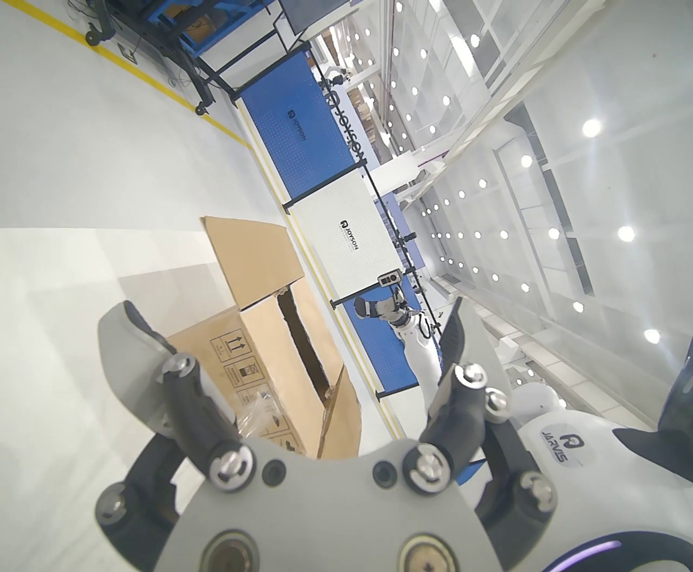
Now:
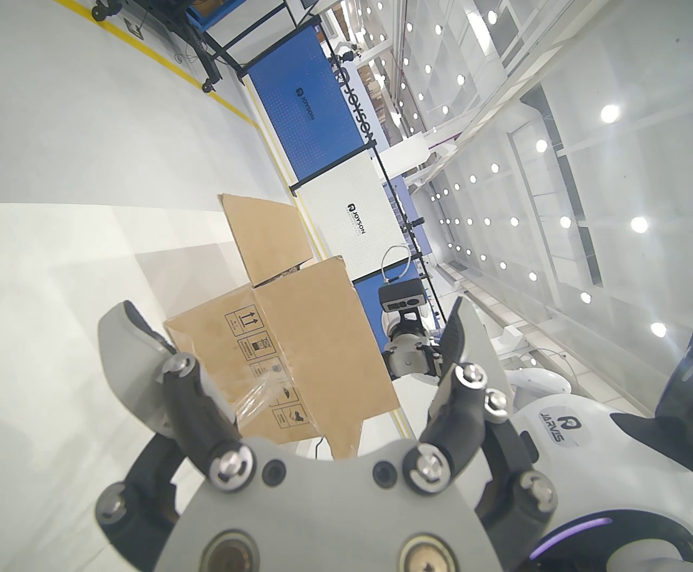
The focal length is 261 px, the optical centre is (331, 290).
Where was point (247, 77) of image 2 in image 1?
[240, 100]
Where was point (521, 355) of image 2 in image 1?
[518, 366]
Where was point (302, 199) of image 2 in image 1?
[295, 217]
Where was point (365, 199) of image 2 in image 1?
[357, 215]
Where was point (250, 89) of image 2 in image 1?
[243, 111]
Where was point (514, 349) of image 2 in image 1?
[510, 361]
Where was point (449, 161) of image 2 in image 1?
[438, 178]
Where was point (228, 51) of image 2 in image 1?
[221, 75]
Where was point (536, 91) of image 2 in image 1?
[519, 109]
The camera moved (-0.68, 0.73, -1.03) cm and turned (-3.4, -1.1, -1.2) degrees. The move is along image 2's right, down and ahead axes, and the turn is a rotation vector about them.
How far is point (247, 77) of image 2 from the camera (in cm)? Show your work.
Match in image 1: (240, 100)
Lens distortion: too large to triangulate
Estimated depth ≈ 302.0 cm
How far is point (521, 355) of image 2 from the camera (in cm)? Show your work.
Match in image 1: (518, 366)
Lens distortion: small
Without the rotation = (518, 366) rotated by (3.4, 1.1, 1.2) degrees = (521, 354)
Disparity in y = 354 − 355 = -1 px, too small to triangulate
Estimated depth ≈ 576.9 cm
